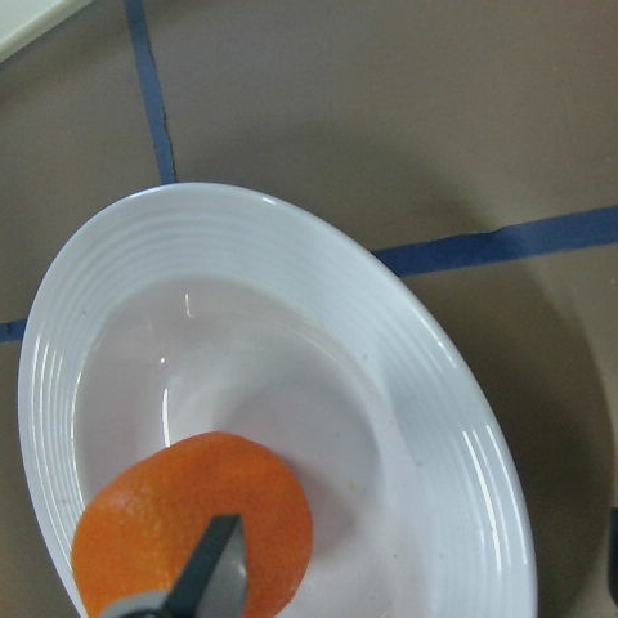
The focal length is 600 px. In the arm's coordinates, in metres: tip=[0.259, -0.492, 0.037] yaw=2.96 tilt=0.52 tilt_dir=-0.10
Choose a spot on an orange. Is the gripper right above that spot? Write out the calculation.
Orange: at (139, 528)
Going straight down, the gripper lands at: (448, 503)
Offset right in the image ≈ -0.082 m
Offset up in the image ≈ -0.008 m
Image right, in the arm's axes = (cos(yaw), sin(yaw)) = (cos(2.96), sin(2.96)) = (-0.984, 0.181)
Image up, in the arm's axes = (-sin(yaw), cos(yaw)) = (-0.181, -0.984)
Move = offset right × image right + offset up × image up = -0.082 × (-0.984, 0.181) + (-0.008) × (-0.181, -0.984) = (0.082, -0.007) m
Target = tip + move = (0.259, -0.492) + (0.082, -0.007) = (0.341, -0.499) m
Distance to move = √(0.082² + (-0.007)²) = 0.082 m
Lined up (within 0.02 m)? 0.082 ≥ 0.02, so no
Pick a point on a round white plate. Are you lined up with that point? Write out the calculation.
Round white plate: at (202, 308)
Going straight down, the gripper lands at: (448, 503)
Offset right in the image ≈ -0.099 m
Offset up in the image ≈ 0.051 m
Image right, in the arm's axes = (cos(yaw), sin(yaw)) = (cos(2.96), sin(2.96)) = (-0.984, 0.181)
Image up, in the arm's axes = (-sin(yaw), cos(yaw)) = (-0.181, -0.984)
Move = offset right × image right + offset up × image up = -0.099 × (-0.984, 0.181) + 0.051 × (-0.181, -0.984) = (0.088, -0.068) m
Target = tip + move = (0.259, -0.492) + (0.088, -0.068) = (0.347, -0.560) m
Distance to move = √(0.088² + (-0.068)²) = 0.111 m
Lined up (within 0.02 m)? 0.111 ≥ 0.02, so no
